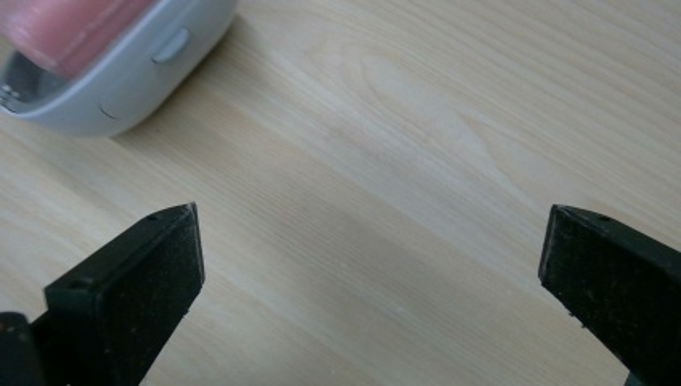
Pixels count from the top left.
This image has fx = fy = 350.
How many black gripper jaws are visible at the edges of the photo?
Two
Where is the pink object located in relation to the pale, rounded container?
Inside the container
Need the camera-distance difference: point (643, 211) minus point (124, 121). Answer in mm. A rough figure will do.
30 millimeters.
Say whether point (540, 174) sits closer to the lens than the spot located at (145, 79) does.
No.
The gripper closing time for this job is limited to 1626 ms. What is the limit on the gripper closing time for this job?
The gripper closing time is limited to 1626 ms.
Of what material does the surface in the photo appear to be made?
Wood
